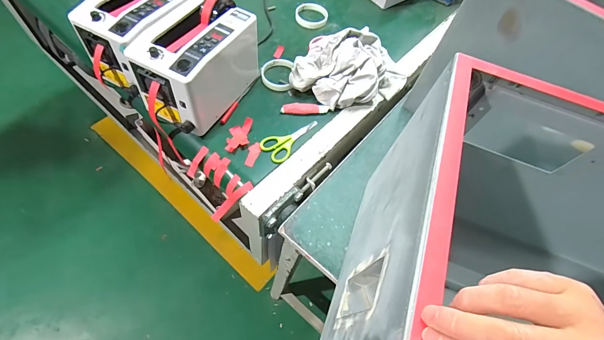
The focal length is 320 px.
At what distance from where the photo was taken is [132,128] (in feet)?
3.19

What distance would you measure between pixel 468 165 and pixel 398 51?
0.43 metres

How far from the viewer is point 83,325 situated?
3.525 feet

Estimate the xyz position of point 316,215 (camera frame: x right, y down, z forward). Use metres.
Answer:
(0.025, 0.080, 0.563)

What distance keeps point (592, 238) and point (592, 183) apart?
148 millimetres

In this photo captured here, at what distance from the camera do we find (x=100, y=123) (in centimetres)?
148.5

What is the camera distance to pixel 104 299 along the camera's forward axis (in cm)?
111.1

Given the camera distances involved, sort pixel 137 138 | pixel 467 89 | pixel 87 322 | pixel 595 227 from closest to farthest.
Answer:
pixel 467 89
pixel 595 227
pixel 137 138
pixel 87 322

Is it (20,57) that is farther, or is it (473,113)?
(20,57)

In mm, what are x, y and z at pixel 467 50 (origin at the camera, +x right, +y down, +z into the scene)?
(283, -205, 539)

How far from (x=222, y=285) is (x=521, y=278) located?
115.4cm

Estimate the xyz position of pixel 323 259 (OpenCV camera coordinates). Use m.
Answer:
(0.036, 0.148, 0.524)

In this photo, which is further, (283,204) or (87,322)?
(87,322)

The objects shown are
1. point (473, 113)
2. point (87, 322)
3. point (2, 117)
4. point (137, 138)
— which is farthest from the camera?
point (2, 117)

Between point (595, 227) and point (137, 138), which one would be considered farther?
point (137, 138)

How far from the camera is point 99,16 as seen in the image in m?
0.55

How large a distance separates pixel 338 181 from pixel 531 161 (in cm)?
35.5

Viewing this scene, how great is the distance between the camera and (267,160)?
1.961 ft

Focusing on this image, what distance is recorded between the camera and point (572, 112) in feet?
1.13

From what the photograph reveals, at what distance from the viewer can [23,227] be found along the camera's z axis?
1.22 m

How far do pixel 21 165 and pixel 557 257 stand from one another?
184.1 cm

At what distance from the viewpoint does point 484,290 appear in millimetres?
175

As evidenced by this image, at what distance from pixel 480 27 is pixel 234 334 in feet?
3.82
